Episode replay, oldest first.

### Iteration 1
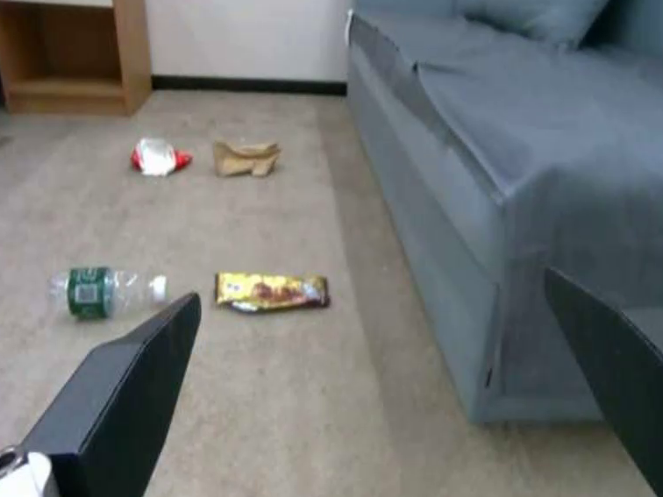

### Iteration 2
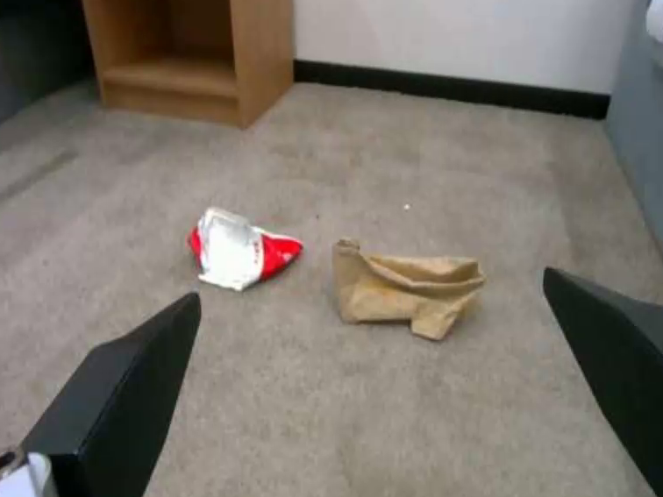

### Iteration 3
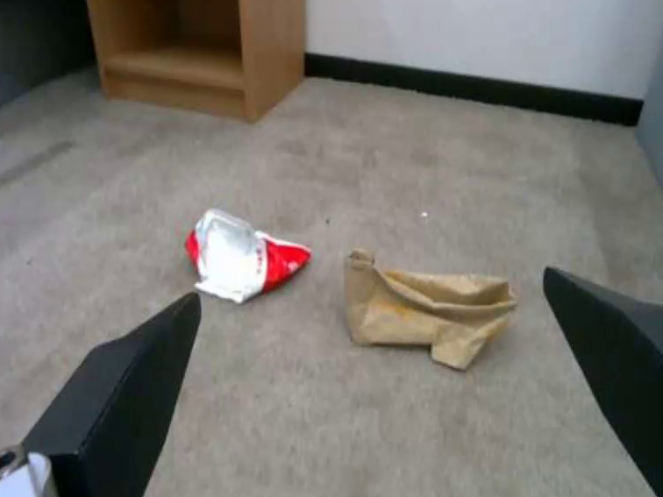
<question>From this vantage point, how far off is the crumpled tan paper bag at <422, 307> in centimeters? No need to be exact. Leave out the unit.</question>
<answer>47</answer>
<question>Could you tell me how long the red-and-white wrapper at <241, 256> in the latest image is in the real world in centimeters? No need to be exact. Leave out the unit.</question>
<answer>14</answer>
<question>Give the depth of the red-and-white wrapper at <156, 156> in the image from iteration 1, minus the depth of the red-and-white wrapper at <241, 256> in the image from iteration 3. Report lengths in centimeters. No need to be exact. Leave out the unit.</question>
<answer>63</answer>
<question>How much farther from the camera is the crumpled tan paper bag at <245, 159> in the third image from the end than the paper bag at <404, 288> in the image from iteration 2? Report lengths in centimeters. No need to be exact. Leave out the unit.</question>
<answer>66</answer>
